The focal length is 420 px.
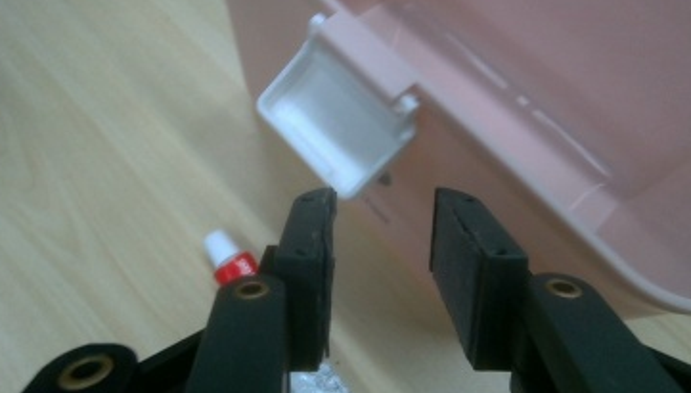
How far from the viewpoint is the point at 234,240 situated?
0.222 metres

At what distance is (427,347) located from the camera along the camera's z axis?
0.676ft

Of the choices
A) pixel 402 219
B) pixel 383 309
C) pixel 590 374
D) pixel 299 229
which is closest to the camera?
pixel 590 374

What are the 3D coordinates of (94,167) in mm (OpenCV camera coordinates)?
(-142, -16, 233)

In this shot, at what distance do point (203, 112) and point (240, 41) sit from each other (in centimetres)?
6.6

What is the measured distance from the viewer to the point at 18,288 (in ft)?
0.681

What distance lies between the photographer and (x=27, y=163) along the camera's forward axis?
0.759ft

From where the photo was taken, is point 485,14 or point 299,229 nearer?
point 299,229

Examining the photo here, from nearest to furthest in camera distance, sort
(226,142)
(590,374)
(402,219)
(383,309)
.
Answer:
(590,374) < (402,219) < (383,309) < (226,142)

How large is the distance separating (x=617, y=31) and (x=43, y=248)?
0.319 m

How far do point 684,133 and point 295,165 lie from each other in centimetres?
20.6

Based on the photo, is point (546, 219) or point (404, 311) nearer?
point (546, 219)

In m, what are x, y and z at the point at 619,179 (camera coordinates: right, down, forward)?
(0.163, -0.010, 0.246)

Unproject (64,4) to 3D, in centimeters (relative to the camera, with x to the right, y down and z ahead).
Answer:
(-18.8, -12.8, 27.4)

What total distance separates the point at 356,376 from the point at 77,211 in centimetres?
17.2

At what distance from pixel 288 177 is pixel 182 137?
6.7cm

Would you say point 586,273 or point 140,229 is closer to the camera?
point 586,273

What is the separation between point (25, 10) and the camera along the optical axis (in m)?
0.270

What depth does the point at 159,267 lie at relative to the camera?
21.5 centimetres

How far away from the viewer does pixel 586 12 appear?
21.8cm

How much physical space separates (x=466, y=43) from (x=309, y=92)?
190 mm

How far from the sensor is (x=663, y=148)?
0.224 metres

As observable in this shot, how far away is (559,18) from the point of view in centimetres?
23.1
